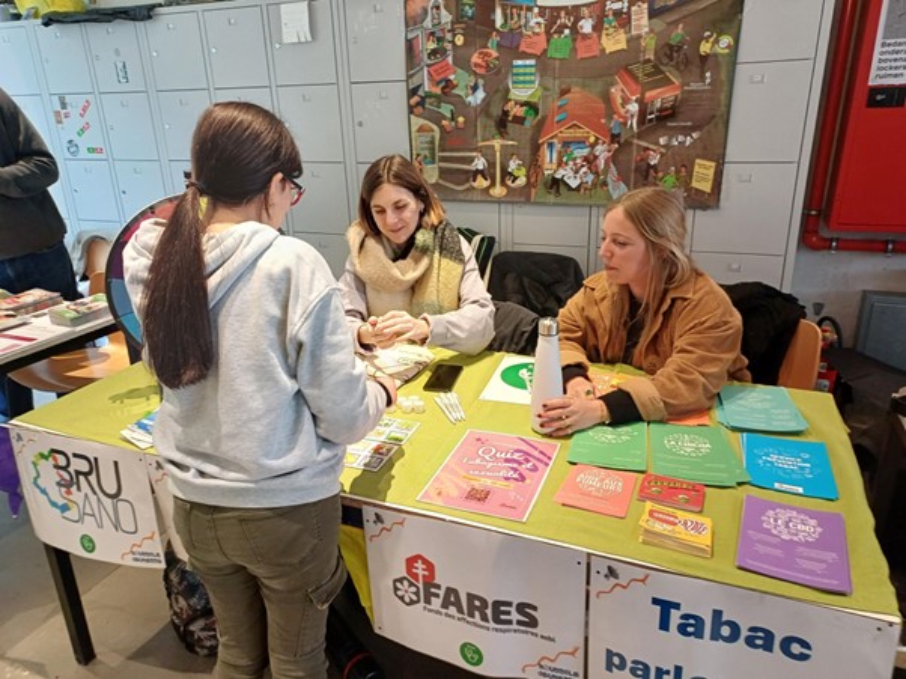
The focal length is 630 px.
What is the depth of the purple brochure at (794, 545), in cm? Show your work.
Edges: (738, 536), (849, 560)
Real span ≈ 17.7 cm
Span in the image = sqrt((849 - 738)^2 + (560 - 536)^2) = 114 px
Distance from the camera = focal length * real span / span in the image = 630 * 17.7 / 114 = 97.8 cm
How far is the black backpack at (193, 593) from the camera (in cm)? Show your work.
Edges: (170, 543), (191, 653)
Real span ≈ 30.1 cm
Span in the image = sqrt((191 - 170)^2 + (653 - 543)^2) = 112 px
Distance from the camera = focal length * real span / span in the image = 630 * 30.1 / 112 = 169.3 cm
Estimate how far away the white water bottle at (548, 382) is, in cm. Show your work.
Edges: (554, 318), (542, 433)
Real span ≈ 24.3 cm
Span in the image = sqrt((554 - 542)^2 + (433 - 318)^2) = 116 px
Distance from the camera = focal length * real span / span in the image = 630 * 24.3 / 116 = 132.0 cm
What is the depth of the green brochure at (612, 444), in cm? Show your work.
Edges: (568, 446), (648, 446)
Real span ≈ 16.2 cm
Span in the image = 648 - 568 = 80 px
Distance from the camera = focal length * real span / span in the image = 630 * 16.2 / 80 = 127.6 cm
